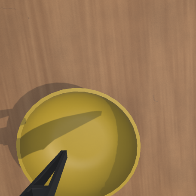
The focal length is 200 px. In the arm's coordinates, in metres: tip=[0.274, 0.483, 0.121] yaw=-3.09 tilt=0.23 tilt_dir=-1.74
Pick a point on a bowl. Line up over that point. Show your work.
Bowl: at (86, 141)
Where the gripper would land: (124, 119)
Error right in the picture: about -0.037 m
Error up in the picture: about -0.028 m
Picture right, in the arm's axes = (cos(yaw), sin(yaw)) = (cos(-3.09), sin(-3.09)) = (-0.999, -0.052)
Picture up, in the arm's axes = (-sin(yaw), cos(yaw)) = (0.052, -0.999)
Move = error right * picture right + error up * picture up = -0.037 * (-0.999, -0.052) + (-0.028) * (0.052, -0.999) = (0.036, 0.030) m
Target = tip + move = (0.274, 0.483) + (0.036, 0.030) = (0.310, 0.513) m
Length of the move = sqrt(0.036^2 + 0.030^2) = 0.047 m
Lined up before moving (within 0.02 m)? 0.047 >= 0.02, so no
